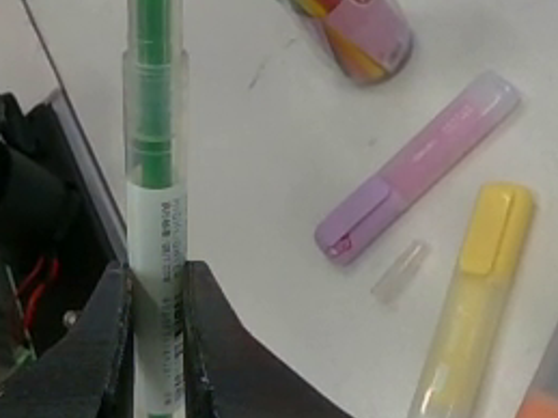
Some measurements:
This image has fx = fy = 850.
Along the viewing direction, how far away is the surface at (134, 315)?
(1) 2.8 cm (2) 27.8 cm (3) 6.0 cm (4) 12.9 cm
4
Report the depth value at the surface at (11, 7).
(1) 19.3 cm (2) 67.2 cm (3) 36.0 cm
2
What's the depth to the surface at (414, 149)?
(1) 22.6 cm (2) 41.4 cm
2
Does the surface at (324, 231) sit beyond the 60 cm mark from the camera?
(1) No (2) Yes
1
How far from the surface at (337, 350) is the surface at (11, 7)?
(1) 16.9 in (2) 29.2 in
1
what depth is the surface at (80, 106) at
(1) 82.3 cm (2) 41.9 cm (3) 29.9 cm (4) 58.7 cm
4
